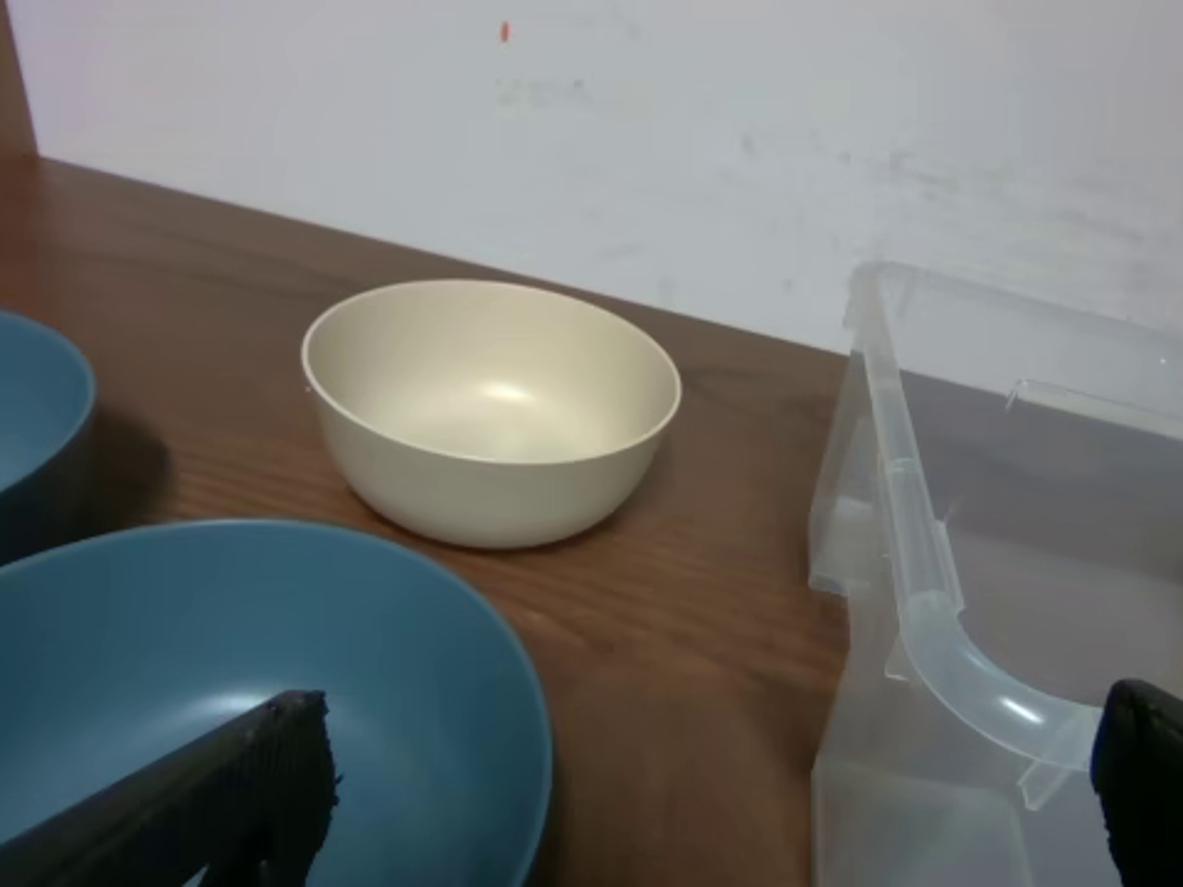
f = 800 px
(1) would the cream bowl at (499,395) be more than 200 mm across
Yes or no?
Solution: no
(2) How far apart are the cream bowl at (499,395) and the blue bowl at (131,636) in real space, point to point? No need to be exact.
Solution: 221 mm
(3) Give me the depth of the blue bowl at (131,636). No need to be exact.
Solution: 247 mm
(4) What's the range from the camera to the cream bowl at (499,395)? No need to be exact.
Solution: 439 mm
